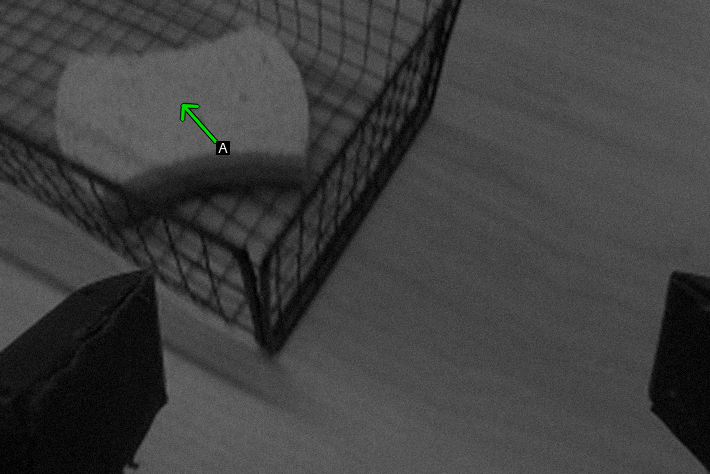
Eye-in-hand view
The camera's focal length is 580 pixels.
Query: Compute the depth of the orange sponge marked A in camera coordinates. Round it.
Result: About 24 cm
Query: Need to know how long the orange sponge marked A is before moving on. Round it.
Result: About 10 cm
